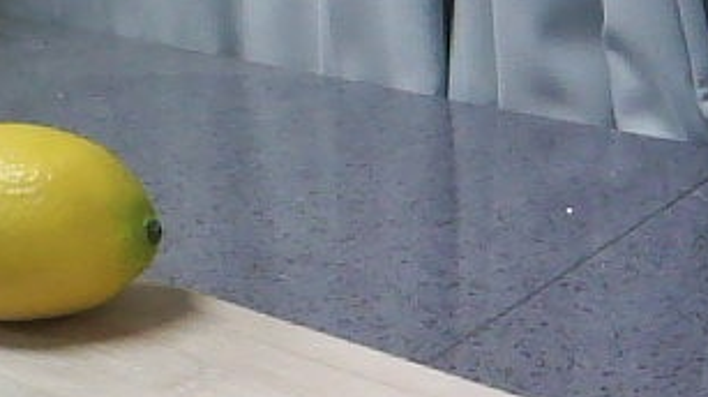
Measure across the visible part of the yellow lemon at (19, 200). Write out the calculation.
True span ≈ 6.2 cm
Endpoints: (19, 123), (19, 319)
Apparent span = 319 − 123 = 196 px
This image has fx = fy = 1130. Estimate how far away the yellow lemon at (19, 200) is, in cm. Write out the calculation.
Distance = focal length × true span ÷ apparent span = 1130 × 6.2 ÷ 196 = 35.7 cm
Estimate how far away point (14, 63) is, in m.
0.78
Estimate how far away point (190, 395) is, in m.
0.34
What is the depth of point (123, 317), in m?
0.38
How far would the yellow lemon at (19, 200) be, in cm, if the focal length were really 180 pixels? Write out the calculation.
Distance = focal length × true span ÷ apparent span = 180 × 6.2 ÷ 196 = 5.7 cm
